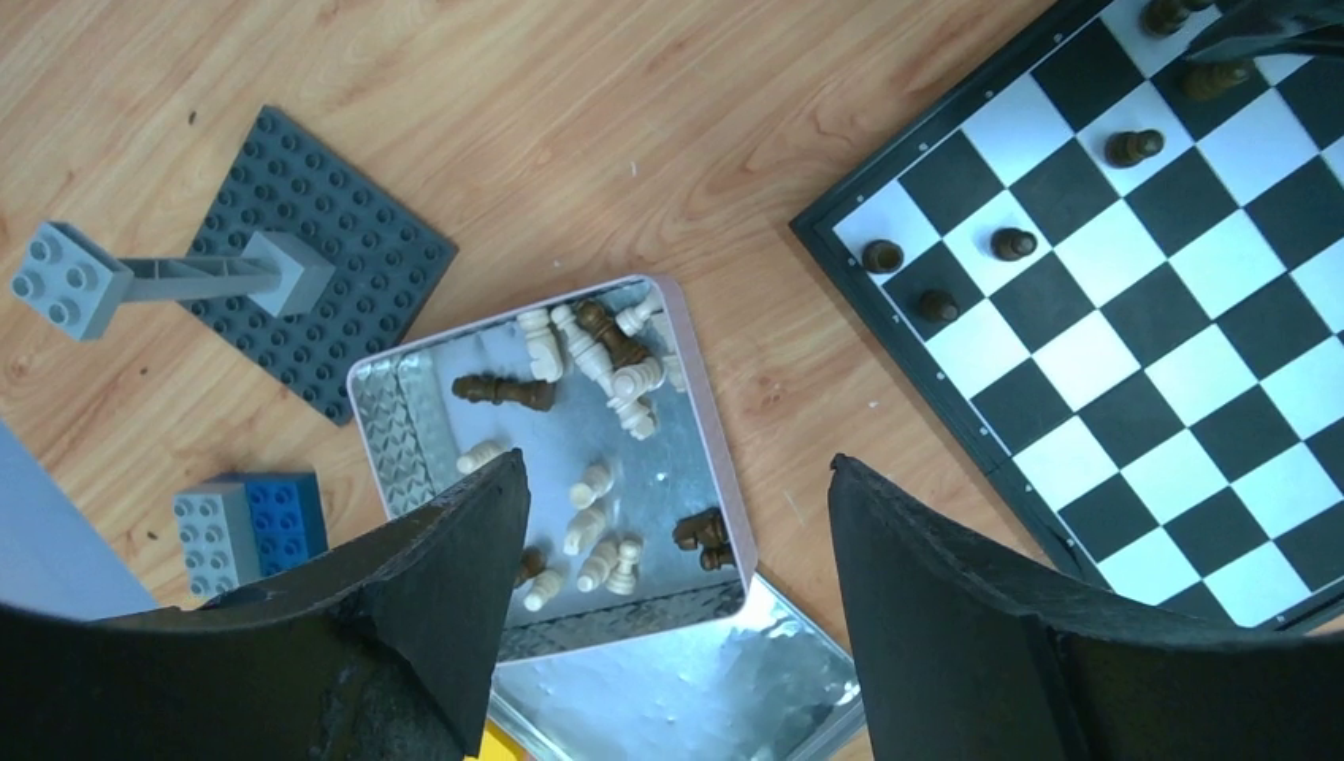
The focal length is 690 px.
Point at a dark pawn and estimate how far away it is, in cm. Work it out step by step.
Position in the image: (1132, 146)
Edges: (1105, 151), (1163, 147)
Span in the image = sqrt((1163 - 1105)^2 + (151 - 147)^2) = 58 px
True span: about 2.4 cm
Distance from the camera = focal length * true span / span in the image = 690 * 2.4 / 58 = 28.6 cm
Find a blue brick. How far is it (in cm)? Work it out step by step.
Position in the image: (287, 522)
Edges: (252, 523), (317, 491)
Span in the image = sqrt((317 - 252)^2 + (523 - 491)^2) = 72 px
True span: about 4.0 cm
Distance from the camera = focal length * true span / span in the image = 690 * 4.0 / 72 = 38.3 cm
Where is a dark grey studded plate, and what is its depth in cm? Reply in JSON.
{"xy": [292, 191], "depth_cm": 36.7}
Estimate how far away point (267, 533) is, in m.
0.404
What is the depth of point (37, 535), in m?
0.445
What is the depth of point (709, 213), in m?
0.353
